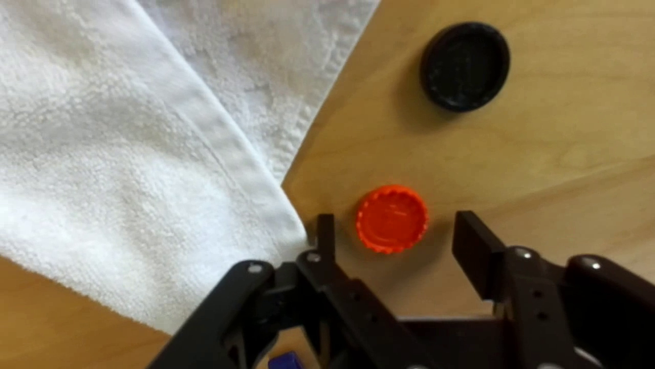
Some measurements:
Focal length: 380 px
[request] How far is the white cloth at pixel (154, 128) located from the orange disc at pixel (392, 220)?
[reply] 10 centimeters
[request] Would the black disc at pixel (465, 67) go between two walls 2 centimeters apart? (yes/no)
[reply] no
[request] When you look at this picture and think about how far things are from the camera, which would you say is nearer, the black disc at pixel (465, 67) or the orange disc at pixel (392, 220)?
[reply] the black disc
